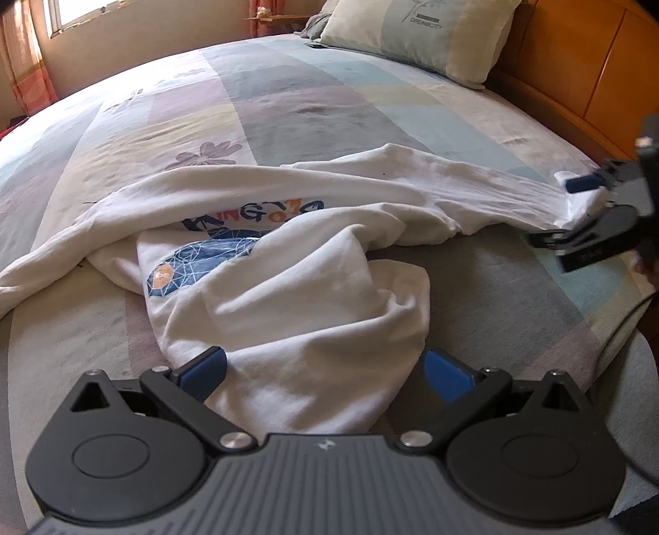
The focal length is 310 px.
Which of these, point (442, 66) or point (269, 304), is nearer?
point (269, 304)

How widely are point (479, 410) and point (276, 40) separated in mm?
1476

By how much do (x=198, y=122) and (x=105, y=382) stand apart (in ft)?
1.64

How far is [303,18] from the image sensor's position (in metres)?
1.33

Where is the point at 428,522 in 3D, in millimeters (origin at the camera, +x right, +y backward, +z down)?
(17, -38, 41)

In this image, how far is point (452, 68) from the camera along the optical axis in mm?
628

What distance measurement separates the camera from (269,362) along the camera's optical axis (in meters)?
0.15

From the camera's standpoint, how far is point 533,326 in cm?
23.6

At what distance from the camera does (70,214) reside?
12.19 inches

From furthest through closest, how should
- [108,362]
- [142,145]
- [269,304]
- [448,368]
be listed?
[142,145] > [108,362] > [269,304] > [448,368]

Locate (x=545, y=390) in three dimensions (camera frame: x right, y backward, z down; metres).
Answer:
(0.067, -0.072, 0.034)

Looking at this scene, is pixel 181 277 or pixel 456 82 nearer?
pixel 181 277

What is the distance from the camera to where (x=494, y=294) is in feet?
0.84

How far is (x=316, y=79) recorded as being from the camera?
1.914 feet

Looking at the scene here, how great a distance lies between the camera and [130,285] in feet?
0.79

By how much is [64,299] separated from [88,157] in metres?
0.33

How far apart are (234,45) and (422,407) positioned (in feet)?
4.80

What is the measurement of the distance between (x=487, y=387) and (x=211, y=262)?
0.653ft

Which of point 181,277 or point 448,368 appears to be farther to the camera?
point 181,277

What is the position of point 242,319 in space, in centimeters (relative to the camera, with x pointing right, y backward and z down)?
(-4.5, -16.3, 2.2)

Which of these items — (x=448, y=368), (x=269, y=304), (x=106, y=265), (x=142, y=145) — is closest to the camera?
(x=448, y=368)

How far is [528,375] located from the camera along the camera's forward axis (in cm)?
20.8

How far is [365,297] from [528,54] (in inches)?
34.73
